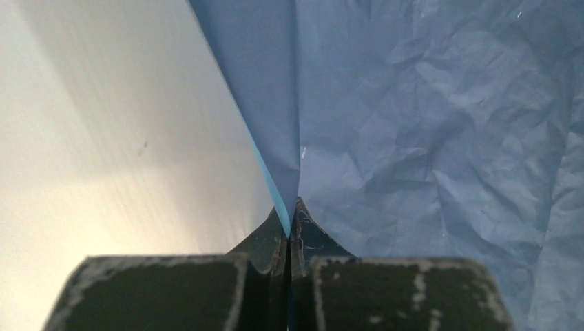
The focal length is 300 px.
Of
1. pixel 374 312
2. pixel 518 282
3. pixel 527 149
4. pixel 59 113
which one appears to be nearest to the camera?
pixel 374 312

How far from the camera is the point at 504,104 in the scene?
187 mm

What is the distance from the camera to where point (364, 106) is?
17.3 cm

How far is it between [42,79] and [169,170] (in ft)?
0.232

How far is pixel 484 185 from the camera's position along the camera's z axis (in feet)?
0.663

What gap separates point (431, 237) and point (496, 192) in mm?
56

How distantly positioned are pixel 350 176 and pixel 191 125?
98 millimetres

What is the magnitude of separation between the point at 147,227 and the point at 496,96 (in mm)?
229

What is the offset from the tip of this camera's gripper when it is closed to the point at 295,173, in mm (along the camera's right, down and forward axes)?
(3, -14, 28)

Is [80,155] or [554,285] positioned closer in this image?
[80,155]

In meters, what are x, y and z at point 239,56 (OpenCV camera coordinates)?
(-0.028, -0.056, 0.152)

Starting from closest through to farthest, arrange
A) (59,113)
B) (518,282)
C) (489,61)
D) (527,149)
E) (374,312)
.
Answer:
(374,312)
(59,113)
(489,61)
(527,149)
(518,282)

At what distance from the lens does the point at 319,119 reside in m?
0.170

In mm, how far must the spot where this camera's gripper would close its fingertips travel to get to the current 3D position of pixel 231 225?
53

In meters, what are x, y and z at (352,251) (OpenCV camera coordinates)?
(0.040, 0.057, 0.198)

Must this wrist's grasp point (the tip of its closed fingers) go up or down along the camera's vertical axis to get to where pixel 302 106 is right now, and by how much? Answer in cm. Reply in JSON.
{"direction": "up", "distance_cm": 5.1}

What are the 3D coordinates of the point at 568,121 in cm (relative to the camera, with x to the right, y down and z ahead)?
(18.4, -3.0, 19.6)

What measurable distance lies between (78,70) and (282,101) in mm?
100

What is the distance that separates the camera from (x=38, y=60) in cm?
13.6

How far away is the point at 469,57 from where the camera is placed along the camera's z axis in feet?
0.572

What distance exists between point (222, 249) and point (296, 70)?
11.8 centimetres

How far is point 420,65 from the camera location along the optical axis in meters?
0.171

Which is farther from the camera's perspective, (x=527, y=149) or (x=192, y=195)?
(x=527, y=149)

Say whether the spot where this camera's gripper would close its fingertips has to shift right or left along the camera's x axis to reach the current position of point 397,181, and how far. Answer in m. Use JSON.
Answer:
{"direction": "right", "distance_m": 0.068}

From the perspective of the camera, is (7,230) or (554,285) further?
(554,285)

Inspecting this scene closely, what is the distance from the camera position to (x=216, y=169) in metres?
0.169

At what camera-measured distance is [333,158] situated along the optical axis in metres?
0.179
